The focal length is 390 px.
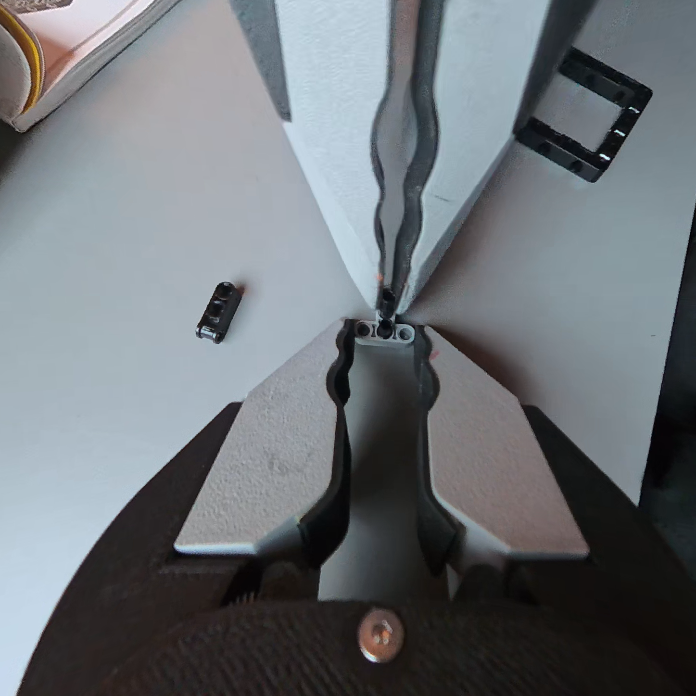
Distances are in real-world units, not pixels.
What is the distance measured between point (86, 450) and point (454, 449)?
133mm

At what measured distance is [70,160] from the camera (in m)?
0.180

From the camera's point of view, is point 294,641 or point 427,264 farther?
point 427,264

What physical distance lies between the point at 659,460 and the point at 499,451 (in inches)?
4.09

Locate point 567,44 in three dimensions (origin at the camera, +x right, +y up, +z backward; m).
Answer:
(0.053, 0.073, -0.091)

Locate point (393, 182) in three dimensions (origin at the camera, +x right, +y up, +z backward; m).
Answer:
(0.022, 0.073, -0.173)

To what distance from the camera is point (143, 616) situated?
57 millimetres

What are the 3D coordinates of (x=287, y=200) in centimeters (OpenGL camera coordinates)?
(-2.4, 6.3, -17.2)

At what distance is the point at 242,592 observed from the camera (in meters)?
0.062

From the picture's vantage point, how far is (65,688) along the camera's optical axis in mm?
50

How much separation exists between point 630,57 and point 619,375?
167 millimetres

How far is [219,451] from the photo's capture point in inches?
3.29

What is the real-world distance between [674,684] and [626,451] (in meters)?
0.115

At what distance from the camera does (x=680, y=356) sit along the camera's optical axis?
151mm

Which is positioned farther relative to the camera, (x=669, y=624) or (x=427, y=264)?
(x=427, y=264)

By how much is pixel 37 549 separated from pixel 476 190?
18.2cm

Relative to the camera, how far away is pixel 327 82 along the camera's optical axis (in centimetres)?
9.6

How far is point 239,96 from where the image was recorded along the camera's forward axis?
18.8cm

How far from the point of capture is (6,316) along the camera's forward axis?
0.161m

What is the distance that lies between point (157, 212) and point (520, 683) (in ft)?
0.619
